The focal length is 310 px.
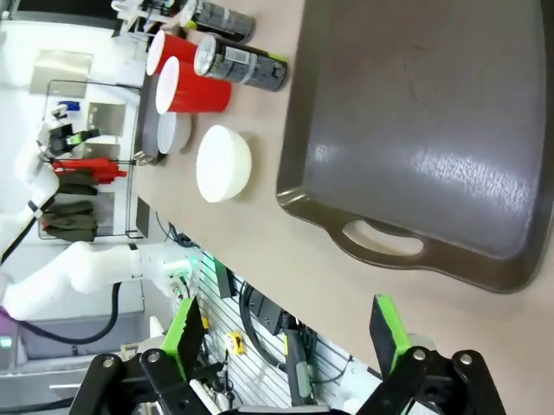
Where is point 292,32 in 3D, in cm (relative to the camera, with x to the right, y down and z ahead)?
(1.5, -25.1, 38.3)

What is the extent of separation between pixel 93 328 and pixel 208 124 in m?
4.587

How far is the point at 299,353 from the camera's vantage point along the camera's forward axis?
538 mm

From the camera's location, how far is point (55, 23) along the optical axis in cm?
285.9

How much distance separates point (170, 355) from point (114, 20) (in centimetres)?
478.5

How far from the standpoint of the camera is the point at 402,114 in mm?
262

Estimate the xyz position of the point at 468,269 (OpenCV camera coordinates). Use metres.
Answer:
(0.140, 0.041, 0.204)

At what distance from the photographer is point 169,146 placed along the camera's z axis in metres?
0.597

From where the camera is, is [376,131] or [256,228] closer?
[376,131]

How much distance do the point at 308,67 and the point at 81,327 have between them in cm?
482.4

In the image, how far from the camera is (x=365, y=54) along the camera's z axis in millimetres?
289

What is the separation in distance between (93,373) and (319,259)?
11.57 inches

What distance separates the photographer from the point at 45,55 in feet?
9.637

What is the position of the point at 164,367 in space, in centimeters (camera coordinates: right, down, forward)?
(-3.6, 4.7, 8.4)

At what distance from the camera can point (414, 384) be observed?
77mm

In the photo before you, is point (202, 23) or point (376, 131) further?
point (202, 23)

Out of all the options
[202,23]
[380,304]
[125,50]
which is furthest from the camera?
[125,50]

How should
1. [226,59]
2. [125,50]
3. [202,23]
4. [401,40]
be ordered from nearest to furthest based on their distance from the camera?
[401,40], [226,59], [202,23], [125,50]

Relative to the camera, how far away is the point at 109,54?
3487 millimetres

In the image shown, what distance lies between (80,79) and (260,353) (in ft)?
14.268

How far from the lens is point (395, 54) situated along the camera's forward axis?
26.2cm

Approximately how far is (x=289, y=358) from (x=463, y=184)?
455 millimetres

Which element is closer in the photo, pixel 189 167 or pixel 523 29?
pixel 523 29
